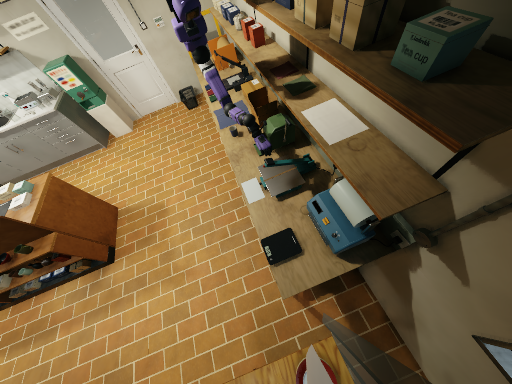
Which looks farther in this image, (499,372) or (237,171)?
(237,171)

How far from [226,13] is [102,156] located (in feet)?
10.802

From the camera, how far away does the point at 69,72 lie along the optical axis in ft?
8.805

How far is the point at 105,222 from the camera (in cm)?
238.9

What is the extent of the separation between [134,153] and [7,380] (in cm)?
302.9

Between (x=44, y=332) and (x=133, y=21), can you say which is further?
(x=133, y=21)

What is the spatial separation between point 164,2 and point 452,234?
4.198 m

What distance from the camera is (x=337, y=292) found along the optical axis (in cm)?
167.0

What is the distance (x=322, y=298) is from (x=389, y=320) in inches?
20.99

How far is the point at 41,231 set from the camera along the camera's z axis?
172.0 cm

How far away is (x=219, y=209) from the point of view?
2.357 meters

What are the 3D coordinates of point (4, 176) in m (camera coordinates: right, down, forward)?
(-4.616, -0.284, 3.302)

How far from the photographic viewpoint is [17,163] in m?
3.207

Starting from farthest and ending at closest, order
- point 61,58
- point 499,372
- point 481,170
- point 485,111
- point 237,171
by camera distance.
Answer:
point 61,58
point 237,171
point 499,372
point 481,170
point 485,111

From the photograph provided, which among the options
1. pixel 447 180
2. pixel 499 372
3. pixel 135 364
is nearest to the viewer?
pixel 447 180

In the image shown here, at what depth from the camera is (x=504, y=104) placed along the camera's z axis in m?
0.345

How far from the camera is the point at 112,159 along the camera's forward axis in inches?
131.26

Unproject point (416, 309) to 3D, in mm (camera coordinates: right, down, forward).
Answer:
(980, 717, 1098)

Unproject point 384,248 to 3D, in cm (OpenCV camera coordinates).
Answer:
(72.7, 32.0, 101.8)

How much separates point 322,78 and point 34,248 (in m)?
2.879

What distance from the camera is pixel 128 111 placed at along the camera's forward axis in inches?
144.93

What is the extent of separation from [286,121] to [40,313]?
3494mm

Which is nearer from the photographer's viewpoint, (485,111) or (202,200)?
(485,111)
